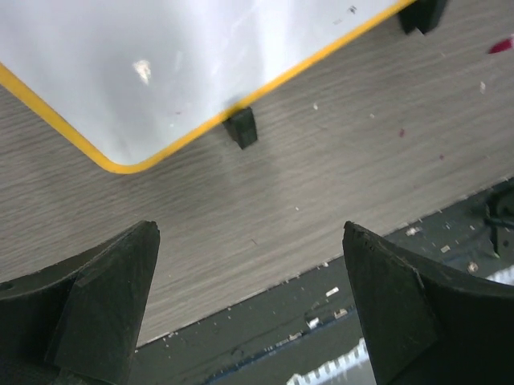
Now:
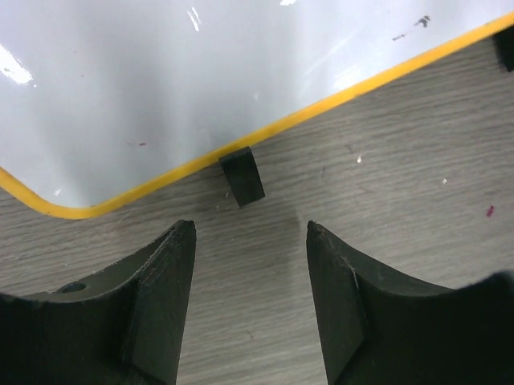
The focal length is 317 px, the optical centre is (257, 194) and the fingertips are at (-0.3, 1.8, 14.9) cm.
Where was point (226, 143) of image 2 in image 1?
[232, 106]
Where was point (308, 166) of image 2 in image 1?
[282, 115]
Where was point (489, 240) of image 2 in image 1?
[402, 152]
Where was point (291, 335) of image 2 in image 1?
[282, 237]
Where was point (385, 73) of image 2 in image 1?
[330, 45]
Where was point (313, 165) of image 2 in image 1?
[285, 114]
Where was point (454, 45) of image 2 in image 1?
[373, 21]
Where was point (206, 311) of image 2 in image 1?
[221, 230]
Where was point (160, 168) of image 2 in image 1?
[185, 130]
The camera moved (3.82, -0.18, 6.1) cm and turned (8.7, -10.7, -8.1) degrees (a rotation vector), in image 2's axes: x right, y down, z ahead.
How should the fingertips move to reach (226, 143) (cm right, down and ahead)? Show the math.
Same point in image 1: (232, 106)
Lens distortion: small
Corrected for the turn = (232, 106) rotated by (-8.7, 10.7, 8.1) degrees = (300, 157)
Disparity in x = 300 - 226 = 74 px
Pixels from centre = 300 - 257 = 43 px
Depth = (focal length * move right - pixels from centre * move ahead) / disparity = (317 * 3.82 - 43 * 6.1) / 74 = (1210.94 - 262.3) / 74 = 948.64 / 74 = 12.8 cm
Right of the camera = (x - centre x) * depth / focal length = (226 - 257) * 12.8 / 317 = -1.3 cm
Down from the camera = (y - centre y) * depth / focal length = (143 - 194) * 12.8 / 317 = -2.1 cm
From the fingertips = (right, down, depth) - fingertips = (-1.3, -2.1, 12.8) - (-0.3, 1.8, 14.9) = (-1.0, -3.9, -2.1) cm
If I closed now, would that point be between the fingertips? no
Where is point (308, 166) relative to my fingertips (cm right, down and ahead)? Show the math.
Same point in image 1: (282, 115)
Lens distortion: small
Corrected for the turn = (282, 115) rotated by (-8.7, 10.7, 8.1) degrees = (349, 171)
Disparity in x = 349 - 308 = 41 px
Pixels from centre = 349 - 257 = 92 px
Depth = (focal length * move right - pixels from centre * move ahead) / disparity = (317 * 3.82 - 92 * 6.1) / 41 = (1210.94 - 561.2) / 41 = 649.74 / 41 = 15.8 cm
Right of the camera = (x - centre x) * depth / focal length = (308 - 257) * 15.8 / 317 = 2.5 cm
Down from the camera = (y - centre y) * depth / focal length = (166 - 194) * 15.8 / 317 = -1.4 cm
From the fingertips = (right, down, depth) - fingertips = (2.5, -1.4, 15.8) - (-0.3, 1.8, 14.9) = (2.8, -3.2, 0.9) cm
If I closed now, would that point be between the fingertips? no
